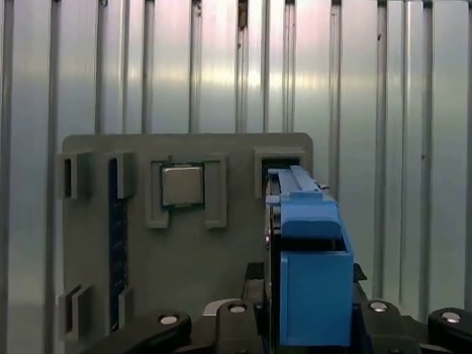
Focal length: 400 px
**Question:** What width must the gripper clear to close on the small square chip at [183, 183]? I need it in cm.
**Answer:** around 3.2 cm

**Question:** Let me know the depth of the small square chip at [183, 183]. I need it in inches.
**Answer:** around 12.7 in

